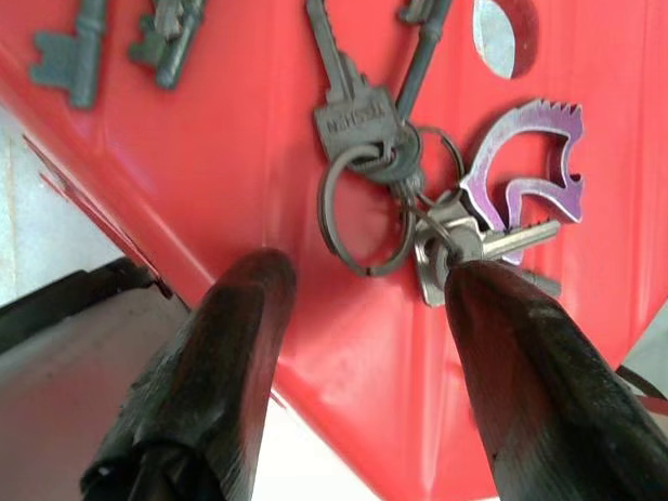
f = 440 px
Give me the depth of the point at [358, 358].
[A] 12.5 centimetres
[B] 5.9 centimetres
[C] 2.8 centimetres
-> A
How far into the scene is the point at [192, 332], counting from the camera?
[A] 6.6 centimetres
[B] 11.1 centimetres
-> A
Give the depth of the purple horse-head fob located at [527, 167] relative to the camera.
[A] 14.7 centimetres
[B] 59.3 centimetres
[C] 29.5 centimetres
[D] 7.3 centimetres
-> A
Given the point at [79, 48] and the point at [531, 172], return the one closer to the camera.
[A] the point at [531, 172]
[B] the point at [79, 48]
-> B
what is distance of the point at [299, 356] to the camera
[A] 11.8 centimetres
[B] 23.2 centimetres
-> A
